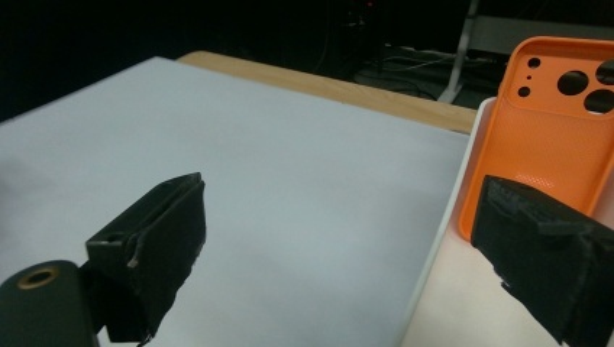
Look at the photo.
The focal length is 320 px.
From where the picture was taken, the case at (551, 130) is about 8.6 inches away.
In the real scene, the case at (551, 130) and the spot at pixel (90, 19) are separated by 46.1 inches, point to point.
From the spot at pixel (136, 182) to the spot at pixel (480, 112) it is 12.8 inches.
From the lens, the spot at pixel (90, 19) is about 36.9 inches away.
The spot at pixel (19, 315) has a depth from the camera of 1.9 inches.
